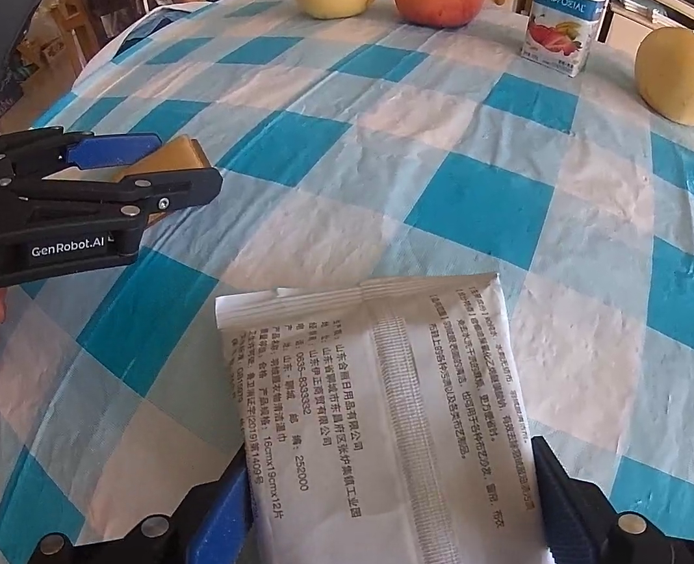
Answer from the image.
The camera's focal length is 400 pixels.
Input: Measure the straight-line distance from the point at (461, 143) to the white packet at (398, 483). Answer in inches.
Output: 7 in
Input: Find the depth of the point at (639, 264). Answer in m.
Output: 0.14 m
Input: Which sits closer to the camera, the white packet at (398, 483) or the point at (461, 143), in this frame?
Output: The white packet at (398, 483)
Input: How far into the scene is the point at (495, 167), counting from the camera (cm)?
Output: 18 cm
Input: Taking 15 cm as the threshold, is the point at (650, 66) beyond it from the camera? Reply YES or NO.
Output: YES
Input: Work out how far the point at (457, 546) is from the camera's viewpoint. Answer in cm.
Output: 8 cm
